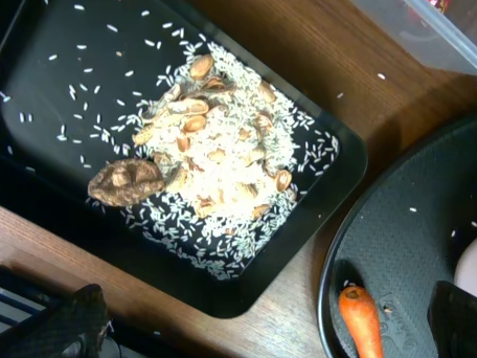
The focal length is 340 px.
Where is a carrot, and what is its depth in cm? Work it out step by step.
Position in the image: (359, 311)
Edges: (350, 333), (379, 322)
Apparent size = sqrt((379 - 350)**2 + (333 - 322)**2) = 31 px
True size ~ 2.9 cm
Depth = focal length * true size / apparent size = 340 * 2.9 / 31 = 31.8 cm
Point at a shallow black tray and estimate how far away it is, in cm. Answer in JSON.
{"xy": [1, 30], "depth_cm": 22.8}
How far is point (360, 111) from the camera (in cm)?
27.6
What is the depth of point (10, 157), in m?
0.260
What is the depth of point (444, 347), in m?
0.088
